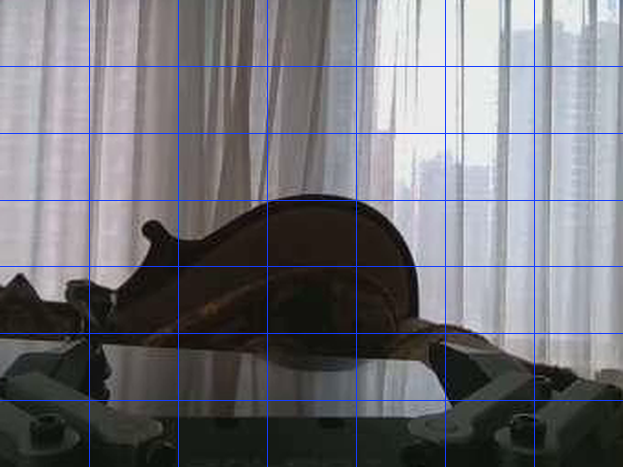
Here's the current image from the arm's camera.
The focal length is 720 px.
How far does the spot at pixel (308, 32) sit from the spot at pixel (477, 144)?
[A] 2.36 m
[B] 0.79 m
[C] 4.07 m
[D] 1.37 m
[B] 0.79 m

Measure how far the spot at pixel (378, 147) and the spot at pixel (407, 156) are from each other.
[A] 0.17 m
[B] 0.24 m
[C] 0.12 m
[C] 0.12 m

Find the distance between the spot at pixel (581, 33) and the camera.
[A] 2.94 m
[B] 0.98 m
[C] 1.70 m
[A] 2.94 m

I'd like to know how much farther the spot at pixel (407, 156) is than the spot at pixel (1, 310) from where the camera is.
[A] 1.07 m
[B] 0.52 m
[A] 1.07 m

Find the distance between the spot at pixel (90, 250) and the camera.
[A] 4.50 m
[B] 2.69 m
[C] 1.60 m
[B] 2.69 m

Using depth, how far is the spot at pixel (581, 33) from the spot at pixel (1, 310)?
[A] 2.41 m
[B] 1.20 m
[A] 2.41 m

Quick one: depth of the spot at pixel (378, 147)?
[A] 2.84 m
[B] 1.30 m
[A] 2.84 m

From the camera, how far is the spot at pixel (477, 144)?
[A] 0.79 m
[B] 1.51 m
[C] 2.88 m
[C] 2.88 m

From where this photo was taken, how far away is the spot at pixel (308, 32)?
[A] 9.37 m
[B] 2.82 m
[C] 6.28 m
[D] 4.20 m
[B] 2.82 m

